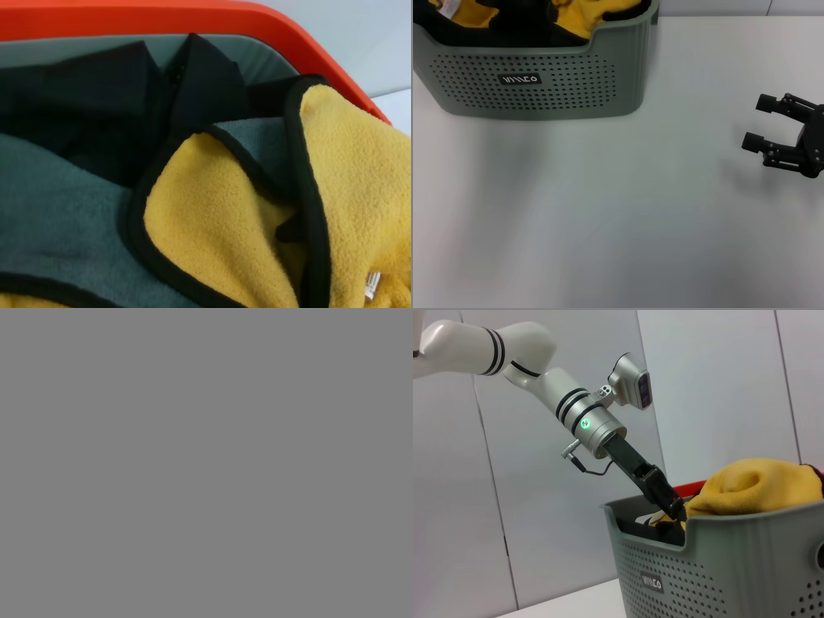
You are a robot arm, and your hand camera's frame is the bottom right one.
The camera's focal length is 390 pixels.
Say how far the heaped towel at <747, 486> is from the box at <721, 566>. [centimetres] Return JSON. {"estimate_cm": 8.1}
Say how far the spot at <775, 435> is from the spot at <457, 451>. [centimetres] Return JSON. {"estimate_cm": 57.1}
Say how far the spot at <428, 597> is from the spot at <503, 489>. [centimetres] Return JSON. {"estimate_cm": 23.1}
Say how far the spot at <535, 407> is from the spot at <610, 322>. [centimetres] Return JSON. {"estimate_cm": 27.1}
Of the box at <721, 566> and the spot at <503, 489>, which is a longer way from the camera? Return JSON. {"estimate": "spot at <503, 489>"}
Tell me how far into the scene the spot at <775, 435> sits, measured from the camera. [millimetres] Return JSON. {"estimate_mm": 644}
